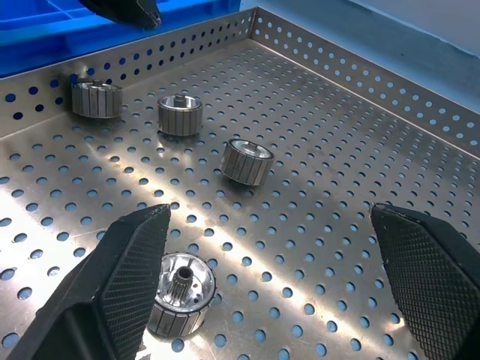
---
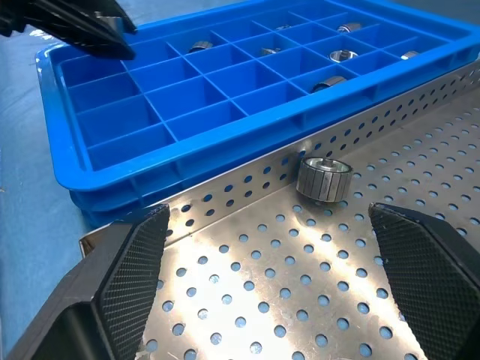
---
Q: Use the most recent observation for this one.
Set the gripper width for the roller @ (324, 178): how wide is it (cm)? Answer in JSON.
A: {"estimate_cm": 3.6}
